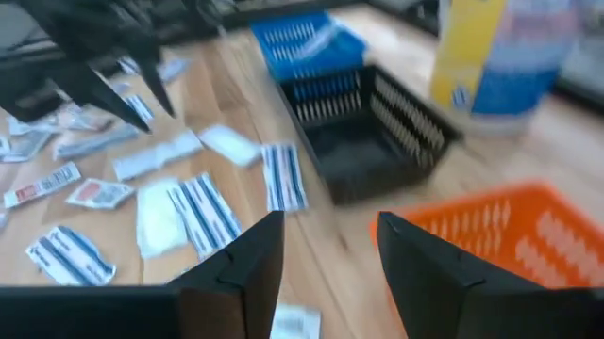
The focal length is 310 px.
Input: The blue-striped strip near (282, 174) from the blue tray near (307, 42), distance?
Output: 10.5 inches
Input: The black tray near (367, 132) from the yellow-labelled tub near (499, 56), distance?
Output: 5.1 inches
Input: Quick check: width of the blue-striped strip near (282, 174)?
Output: 1.2 inches
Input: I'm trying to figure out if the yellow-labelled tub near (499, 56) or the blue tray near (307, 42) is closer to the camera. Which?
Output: the yellow-labelled tub
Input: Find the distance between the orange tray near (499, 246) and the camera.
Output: 7.9 inches
